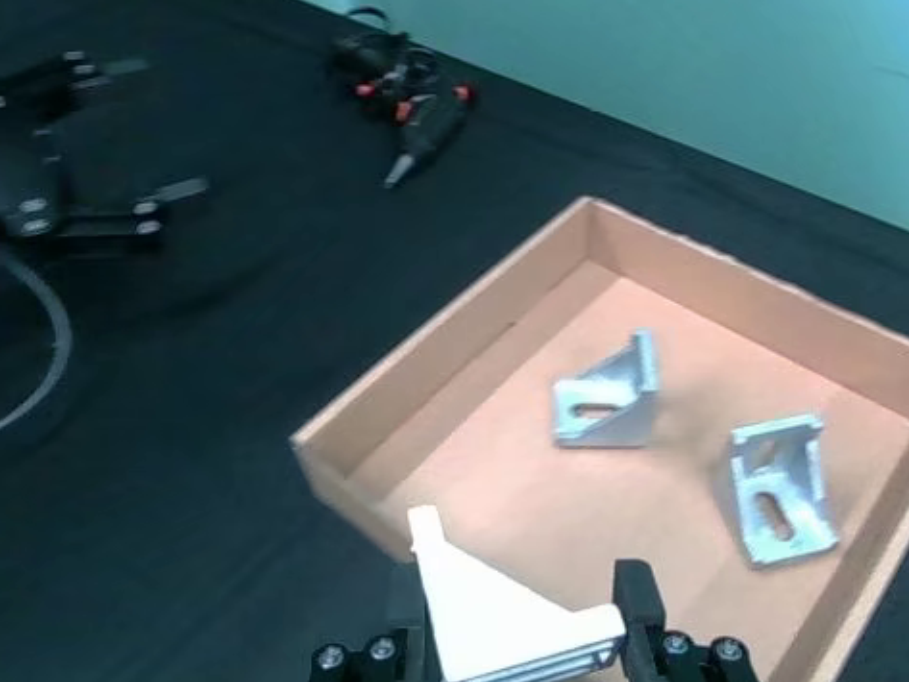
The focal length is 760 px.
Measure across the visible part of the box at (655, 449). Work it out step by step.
Real size ≈ 20.1 cm
Edge pixels: (414, 335), (897, 564)
Size in pixels = sqrt((897 - 414)^2 + (564 - 335)^2) = 535 px
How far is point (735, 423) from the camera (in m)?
0.34
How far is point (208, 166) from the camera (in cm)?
50.1
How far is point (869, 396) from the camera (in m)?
0.34
